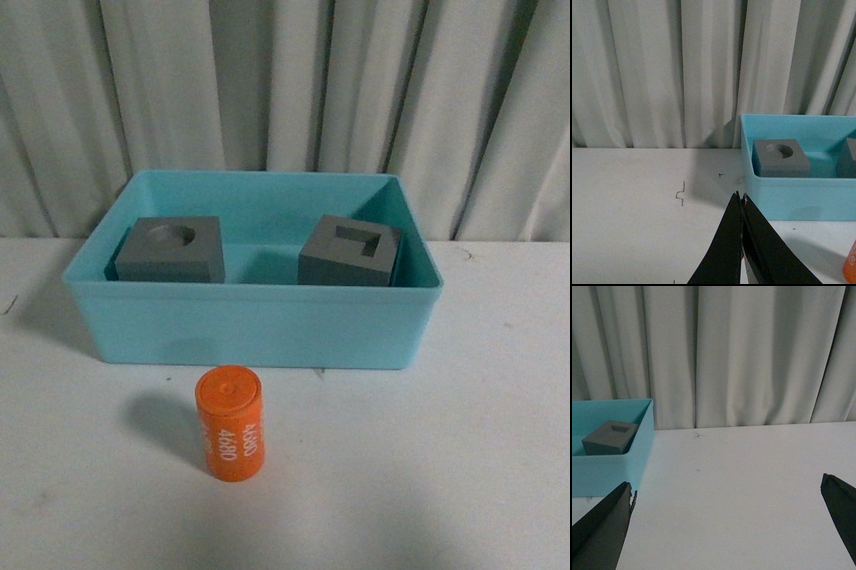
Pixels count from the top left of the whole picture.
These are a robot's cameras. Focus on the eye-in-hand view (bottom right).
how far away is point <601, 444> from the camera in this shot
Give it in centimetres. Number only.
42.5
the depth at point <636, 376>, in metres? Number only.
0.520
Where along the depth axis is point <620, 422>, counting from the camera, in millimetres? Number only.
491
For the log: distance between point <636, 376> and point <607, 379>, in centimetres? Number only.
7.2
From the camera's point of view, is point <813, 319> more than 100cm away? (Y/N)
N
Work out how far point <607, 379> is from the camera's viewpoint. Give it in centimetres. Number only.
52.9
